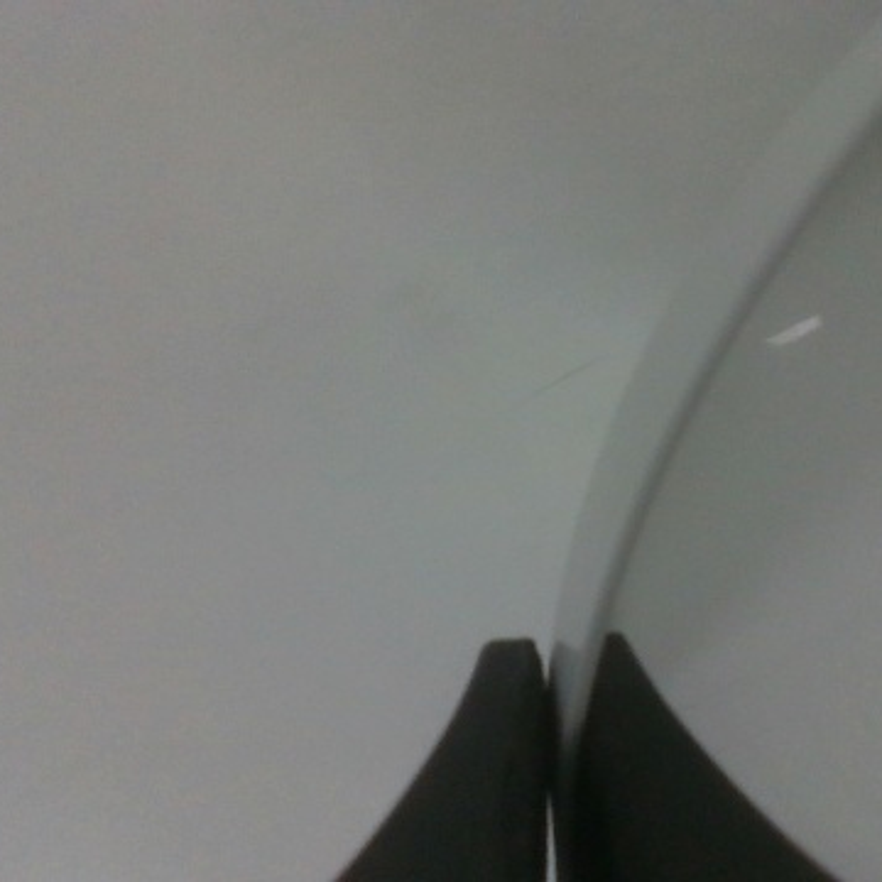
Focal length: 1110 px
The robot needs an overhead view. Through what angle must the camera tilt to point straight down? about 10 deg
